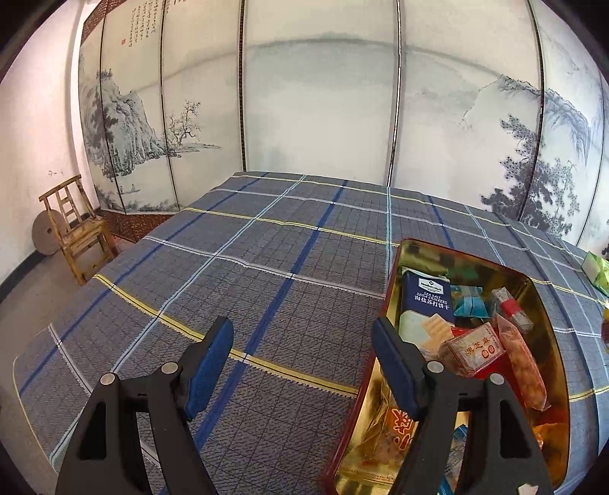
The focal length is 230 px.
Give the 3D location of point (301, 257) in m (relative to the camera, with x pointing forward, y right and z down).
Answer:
(0.281, -0.002, -0.002)

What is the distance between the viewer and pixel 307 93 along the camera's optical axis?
0.575m

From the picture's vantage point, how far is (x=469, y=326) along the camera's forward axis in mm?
182

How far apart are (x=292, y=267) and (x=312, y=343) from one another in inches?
4.08

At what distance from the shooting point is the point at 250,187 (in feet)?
1.620

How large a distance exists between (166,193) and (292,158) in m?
0.761

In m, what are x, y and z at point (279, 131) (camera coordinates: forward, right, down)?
(0.673, -0.077, -0.407)

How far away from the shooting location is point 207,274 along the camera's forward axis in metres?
0.250

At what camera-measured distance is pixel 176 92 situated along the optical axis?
0.701m

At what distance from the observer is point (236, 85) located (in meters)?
0.609

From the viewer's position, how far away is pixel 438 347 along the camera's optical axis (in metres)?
0.155

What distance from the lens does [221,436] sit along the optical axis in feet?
0.377

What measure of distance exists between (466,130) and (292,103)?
530 millimetres

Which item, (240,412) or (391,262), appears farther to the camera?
(391,262)

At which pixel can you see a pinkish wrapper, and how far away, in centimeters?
(474,348), 12.4 centimeters

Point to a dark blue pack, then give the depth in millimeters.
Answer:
[428, 295], 202 millimeters

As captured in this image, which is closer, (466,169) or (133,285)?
(133,285)

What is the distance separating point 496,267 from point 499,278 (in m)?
0.016

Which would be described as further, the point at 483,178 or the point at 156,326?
the point at 483,178
